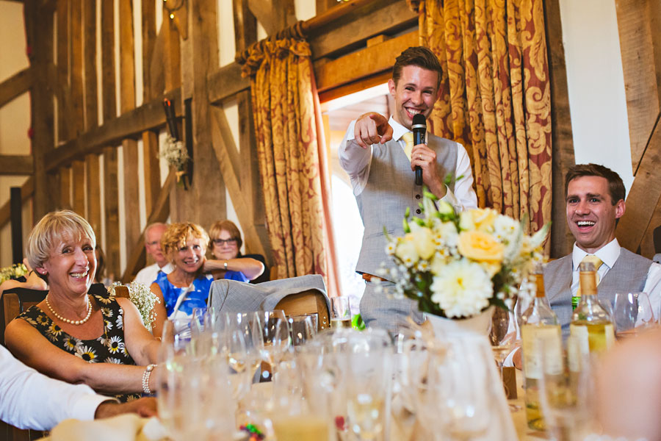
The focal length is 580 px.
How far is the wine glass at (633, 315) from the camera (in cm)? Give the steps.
Endpoints: (620, 293), (620, 338)
Physical size ≈ 12.2 cm
Size in the image = 338 - 293 = 45 px
Depth = focal length · physical size / size in the image = 580 · 12.2 / 45 = 157.2 cm
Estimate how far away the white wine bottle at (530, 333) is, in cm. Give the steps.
Endpoints: (539, 267), (539, 431)
Physical size ≈ 31.8 cm
Size in the image = 431 - 267 = 164 px
Depth = focal length · physical size / size in the image = 580 · 31.8 / 164 = 112.5 cm
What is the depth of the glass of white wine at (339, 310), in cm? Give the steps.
Endpoints: (341, 296), (340, 328)
Physical size ≈ 11.9 cm
Size in the image = √((341 - 340)² + (328 - 296)²) = 32 px
Depth = focal length · physical size / size in the image = 580 · 11.9 / 32 = 215.7 cm
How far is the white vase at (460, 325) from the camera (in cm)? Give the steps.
Endpoints: (427, 319), (494, 312)
Physical size ≈ 12.4 cm
Size in the image = √((494 - 427)² + (319 - 312)²) = 67 px
Depth = focal length · physical size / size in the image = 580 · 12.4 / 67 = 107.3 cm
